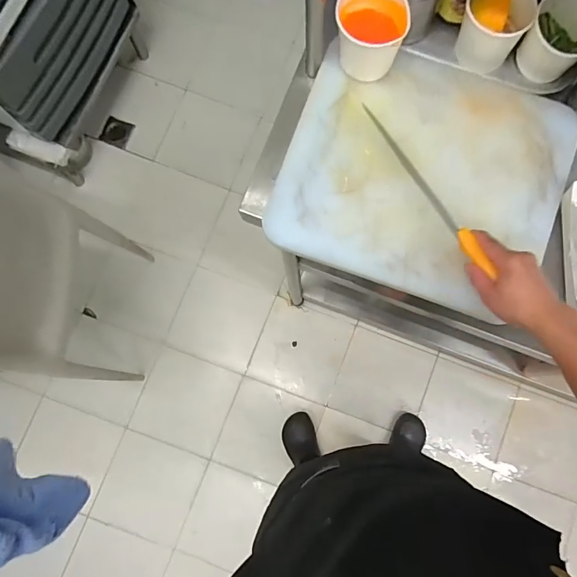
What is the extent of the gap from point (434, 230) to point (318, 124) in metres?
0.225

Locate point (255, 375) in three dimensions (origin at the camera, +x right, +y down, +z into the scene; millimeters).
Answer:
(-106, 302, 1393)

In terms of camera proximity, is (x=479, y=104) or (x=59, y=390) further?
(x=59, y=390)

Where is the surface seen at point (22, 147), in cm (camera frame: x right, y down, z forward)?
(-79.7, -41.3, 138.1)

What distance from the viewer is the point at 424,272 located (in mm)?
577

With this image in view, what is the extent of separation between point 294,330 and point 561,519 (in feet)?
3.562

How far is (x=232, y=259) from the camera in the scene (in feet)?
4.722

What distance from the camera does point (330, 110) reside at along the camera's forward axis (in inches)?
24.59

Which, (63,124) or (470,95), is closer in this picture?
(470,95)

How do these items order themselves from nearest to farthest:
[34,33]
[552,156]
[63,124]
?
1. [552,156]
2. [34,33]
3. [63,124]

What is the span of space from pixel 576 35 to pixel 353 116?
35.1 cm

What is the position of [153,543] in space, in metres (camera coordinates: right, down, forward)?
(-0.432, 0.827, 1.286)

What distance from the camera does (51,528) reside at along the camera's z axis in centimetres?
37.8

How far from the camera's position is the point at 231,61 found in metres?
1.514

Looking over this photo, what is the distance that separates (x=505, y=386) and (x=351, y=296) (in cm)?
60.6

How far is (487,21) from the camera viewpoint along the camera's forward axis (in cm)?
60.2

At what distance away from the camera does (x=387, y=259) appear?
595 millimetres

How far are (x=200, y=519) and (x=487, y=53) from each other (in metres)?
1.391

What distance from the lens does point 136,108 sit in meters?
1.593

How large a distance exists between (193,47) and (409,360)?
1340 millimetres

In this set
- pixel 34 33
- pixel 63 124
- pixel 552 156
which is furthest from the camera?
pixel 63 124

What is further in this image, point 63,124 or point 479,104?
point 63,124

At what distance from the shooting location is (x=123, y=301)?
57.97 inches
